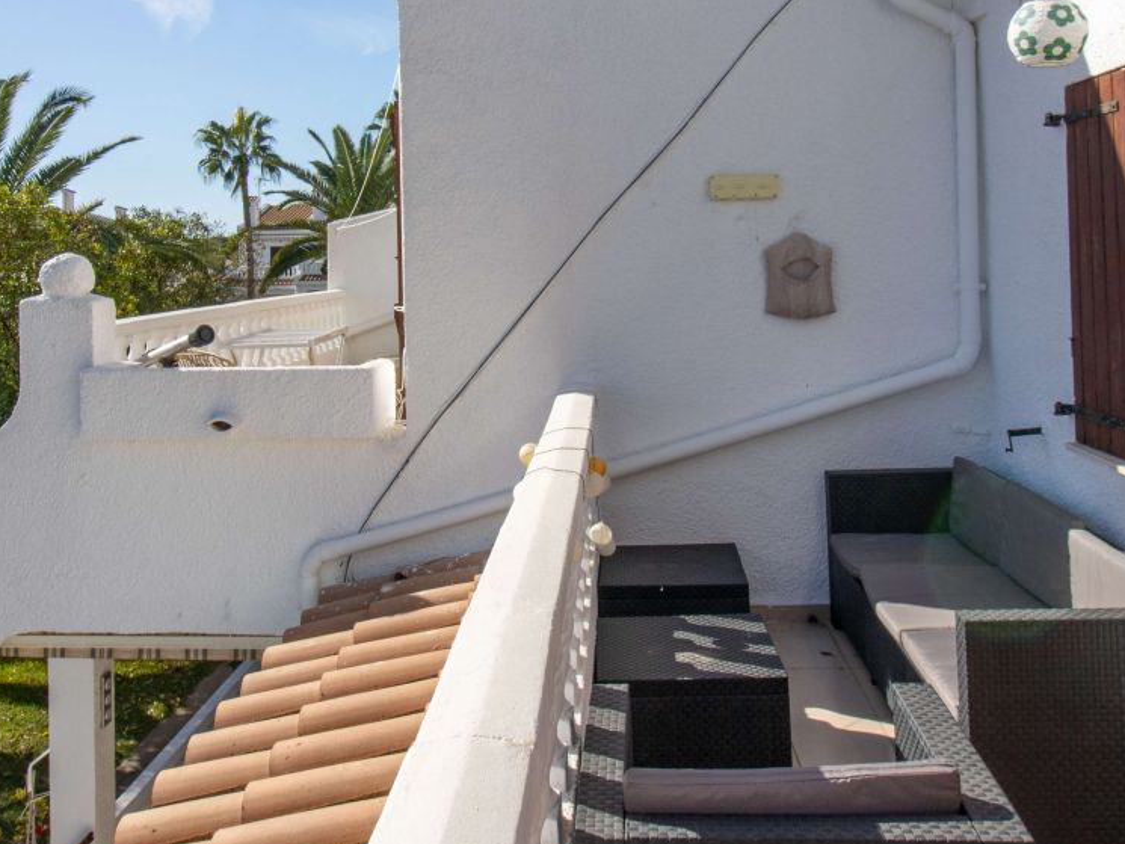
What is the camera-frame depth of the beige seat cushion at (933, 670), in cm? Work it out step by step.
Opposite edges: (946, 626), (952, 715)
True size across the view ≈ 33.1 cm
Apparent size = √((952 − 946)² + (715 − 626)²) = 89 px
Focal length ≈ 1110 px
Depth = focal length × true size ÷ apparent size = 1110 × 33.1 ÷ 89 = 412.8 cm
